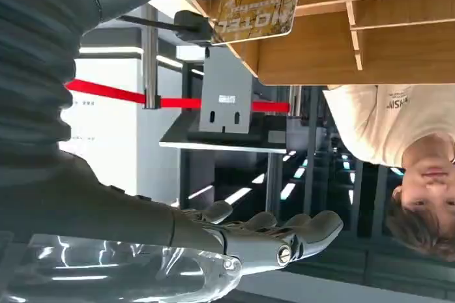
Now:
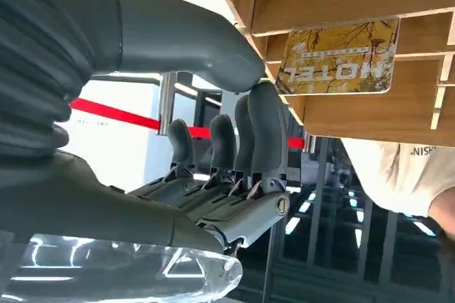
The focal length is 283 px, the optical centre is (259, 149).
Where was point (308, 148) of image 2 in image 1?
[293, 112]
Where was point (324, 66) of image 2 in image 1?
[247, 17]
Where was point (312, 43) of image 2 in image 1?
out of view
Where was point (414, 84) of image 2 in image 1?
[346, 32]
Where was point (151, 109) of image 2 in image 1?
[137, 84]
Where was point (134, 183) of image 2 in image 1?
[129, 160]
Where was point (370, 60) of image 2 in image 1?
[279, 9]
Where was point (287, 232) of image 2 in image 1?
[283, 197]
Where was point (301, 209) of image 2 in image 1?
[296, 175]
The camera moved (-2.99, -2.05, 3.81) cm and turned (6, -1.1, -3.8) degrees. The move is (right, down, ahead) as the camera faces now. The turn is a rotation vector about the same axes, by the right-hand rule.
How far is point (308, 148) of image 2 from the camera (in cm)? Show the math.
In image 1: (293, 112)
Lens distortion: small
Without the rotation = (293, 112) rotated by (-6, 1.1, 3.8) degrees = (300, 144)
Shift in x = 300 - 308 = -8 px, too small to triangulate
Depth by eye: about 139.1 cm
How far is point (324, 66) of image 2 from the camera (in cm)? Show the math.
In image 1: (247, 17)
Lens distortion: small
Without the rotation = (247, 17) rotated by (-6, 1.1, 3.8) degrees = (260, 51)
Shift in x = 260 - 324 = -64 px
Pixels from centre = 260 - 259 = 1 px
Depth = (focal length * move right - pixels from centre * move ahead) / shift = (283 * (-2.99) - 1 * 3.81) / (-64) = (-846.17 - 3.81) / (-64) = -849.98 / (-64) = 13.3 cm
